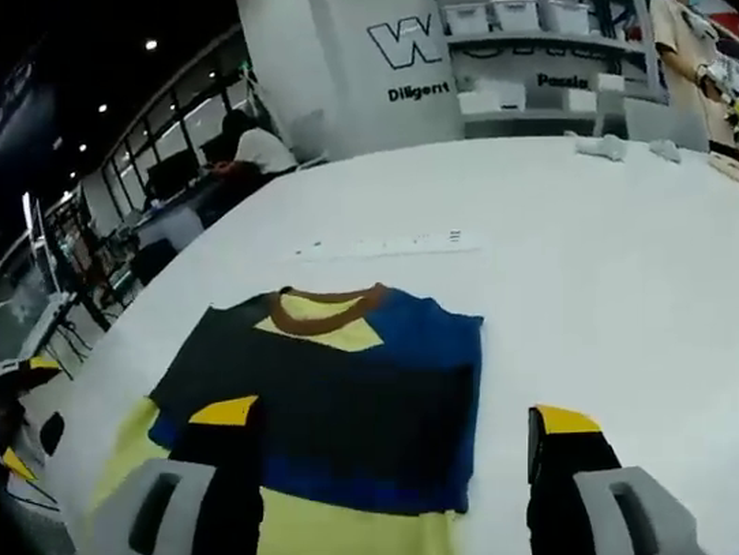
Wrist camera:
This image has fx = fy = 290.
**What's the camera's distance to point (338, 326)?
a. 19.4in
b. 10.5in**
b

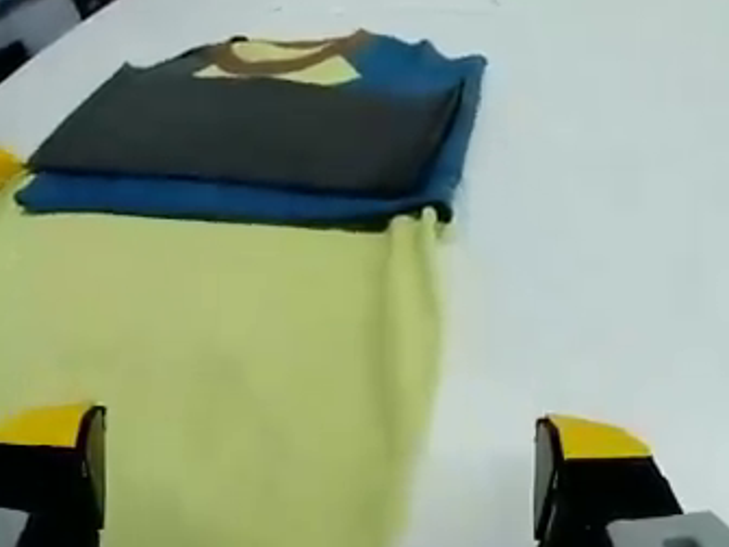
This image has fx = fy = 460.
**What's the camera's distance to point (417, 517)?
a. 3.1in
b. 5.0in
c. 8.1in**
b

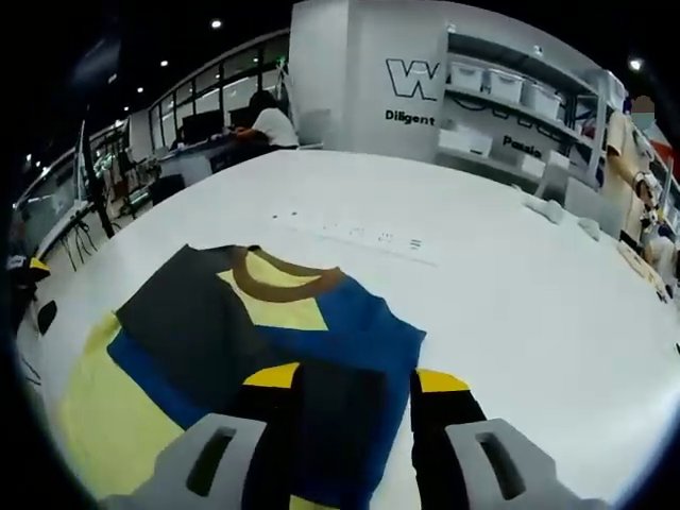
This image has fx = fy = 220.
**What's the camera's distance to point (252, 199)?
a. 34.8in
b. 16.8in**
b

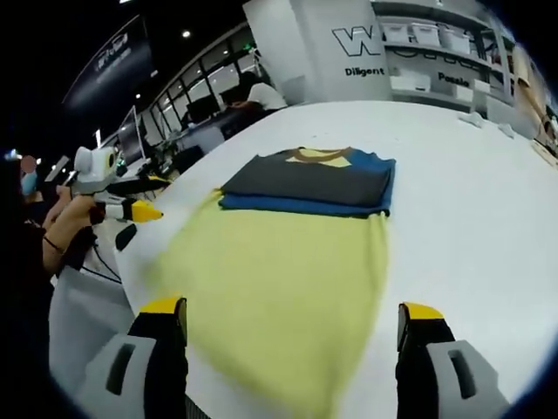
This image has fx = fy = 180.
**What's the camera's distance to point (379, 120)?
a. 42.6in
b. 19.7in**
b

